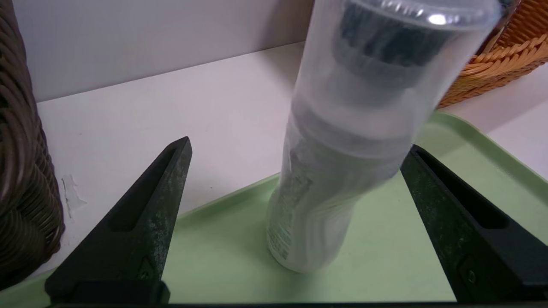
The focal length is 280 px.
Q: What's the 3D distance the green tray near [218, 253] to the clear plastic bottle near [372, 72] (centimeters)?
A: My estimate is 14.6 cm.
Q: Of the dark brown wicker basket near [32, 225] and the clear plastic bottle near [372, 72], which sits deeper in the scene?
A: My answer is the dark brown wicker basket.
